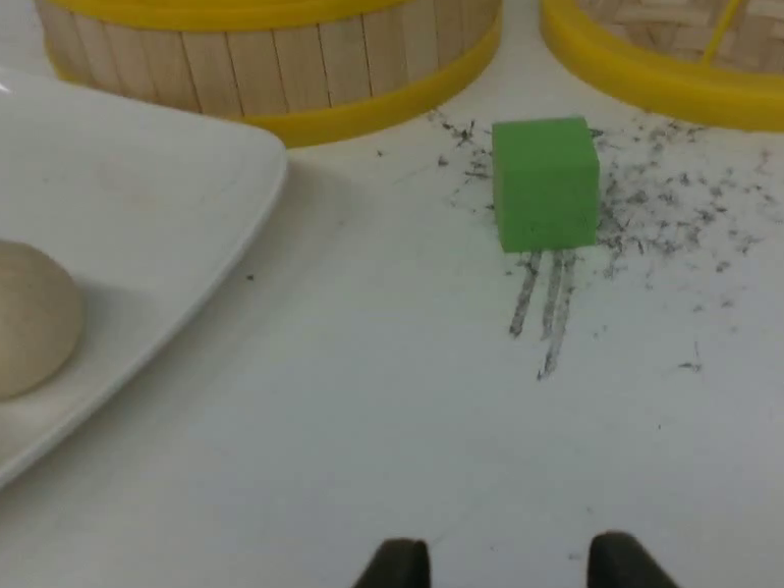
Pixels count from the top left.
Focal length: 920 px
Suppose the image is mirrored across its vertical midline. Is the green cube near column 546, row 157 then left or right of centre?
Left

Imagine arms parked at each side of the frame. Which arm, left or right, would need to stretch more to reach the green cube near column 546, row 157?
Left

